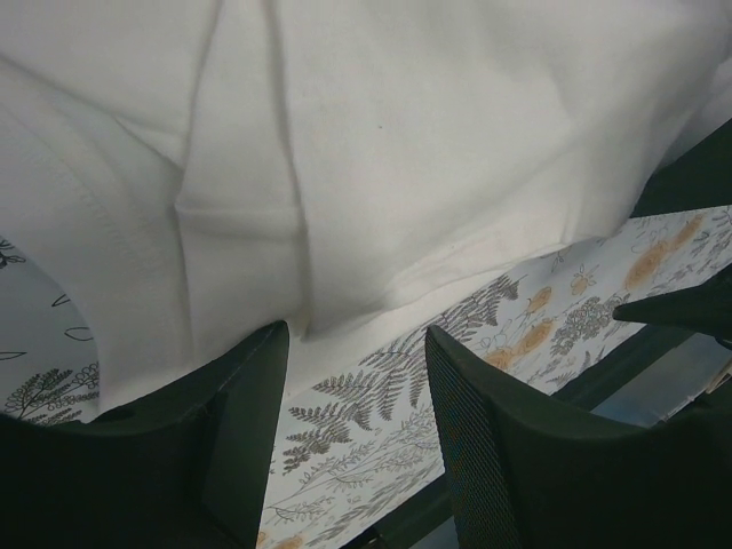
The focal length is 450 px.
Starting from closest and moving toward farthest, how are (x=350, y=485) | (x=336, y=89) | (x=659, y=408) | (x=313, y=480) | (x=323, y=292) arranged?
(x=336, y=89) < (x=323, y=292) < (x=313, y=480) < (x=350, y=485) < (x=659, y=408)

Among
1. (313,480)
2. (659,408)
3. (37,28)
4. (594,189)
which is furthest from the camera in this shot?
(659,408)

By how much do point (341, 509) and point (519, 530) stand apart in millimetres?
258

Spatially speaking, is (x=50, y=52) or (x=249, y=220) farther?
(x=249, y=220)

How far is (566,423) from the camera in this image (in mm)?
69

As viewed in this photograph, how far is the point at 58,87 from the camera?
3.62 inches

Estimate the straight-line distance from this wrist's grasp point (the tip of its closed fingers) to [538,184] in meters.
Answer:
0.092

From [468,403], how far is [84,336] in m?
0.108

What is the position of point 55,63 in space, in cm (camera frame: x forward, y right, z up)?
(8.9, -6.1, 4.3)

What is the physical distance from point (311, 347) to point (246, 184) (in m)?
0.074

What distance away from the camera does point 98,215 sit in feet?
0.363

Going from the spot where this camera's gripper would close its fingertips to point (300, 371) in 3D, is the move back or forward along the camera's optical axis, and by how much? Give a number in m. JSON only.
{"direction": "forward", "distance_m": 0.028}

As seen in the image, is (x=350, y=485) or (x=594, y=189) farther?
(x=350, y=485)

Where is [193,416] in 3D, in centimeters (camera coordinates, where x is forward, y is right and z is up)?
(7.3, -2.7, -2.2)

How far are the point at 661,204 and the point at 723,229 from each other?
0.206 metres

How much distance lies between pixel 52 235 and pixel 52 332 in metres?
0.031

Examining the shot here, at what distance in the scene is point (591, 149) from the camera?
0.172 meters

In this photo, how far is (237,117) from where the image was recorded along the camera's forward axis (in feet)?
0.348

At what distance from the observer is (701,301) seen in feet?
0.600

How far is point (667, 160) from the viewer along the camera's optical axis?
0.205 meters

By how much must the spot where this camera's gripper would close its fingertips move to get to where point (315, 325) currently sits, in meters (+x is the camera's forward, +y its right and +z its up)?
(0.003, -0.013, 0.002)

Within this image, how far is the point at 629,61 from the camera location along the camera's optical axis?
14.3 centimetres

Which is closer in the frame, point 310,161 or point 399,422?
point 310,161

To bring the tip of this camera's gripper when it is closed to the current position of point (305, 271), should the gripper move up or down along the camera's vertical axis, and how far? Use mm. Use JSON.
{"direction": "up", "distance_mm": 20}

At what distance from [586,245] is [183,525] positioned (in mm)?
250

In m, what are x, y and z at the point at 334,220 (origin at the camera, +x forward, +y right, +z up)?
(0.127, -0.006, 0.016)

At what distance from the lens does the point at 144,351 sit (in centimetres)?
14.2
